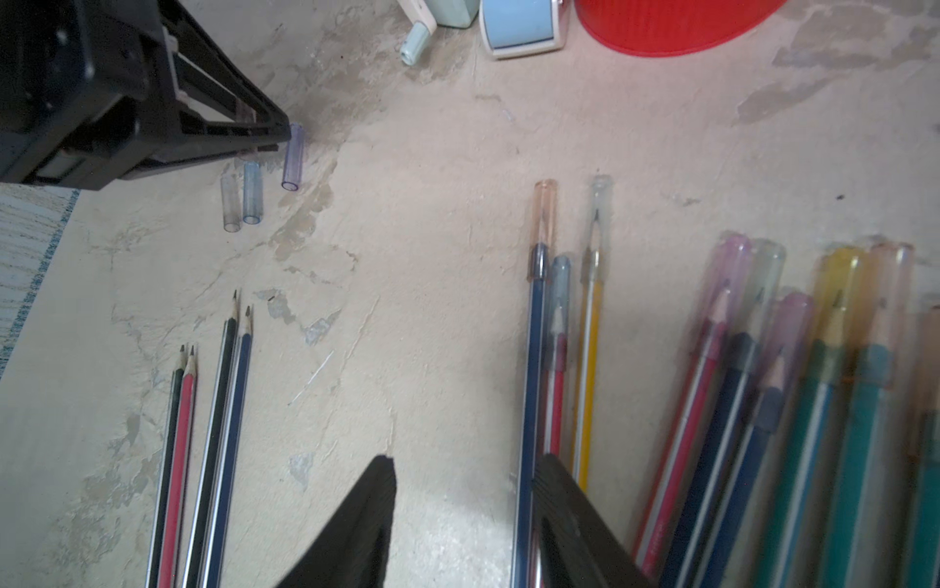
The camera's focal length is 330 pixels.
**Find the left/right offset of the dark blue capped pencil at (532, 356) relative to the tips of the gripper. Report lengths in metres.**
right by 0.029 m

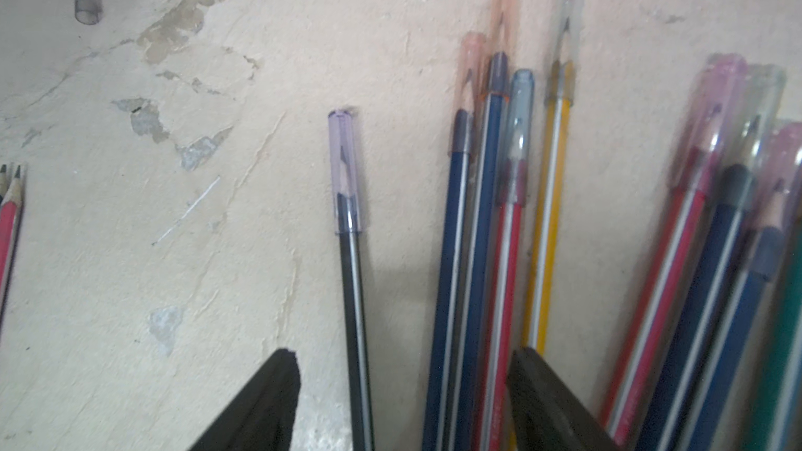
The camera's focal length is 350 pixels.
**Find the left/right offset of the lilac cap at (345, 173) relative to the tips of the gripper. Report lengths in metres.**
left by 0.024 m

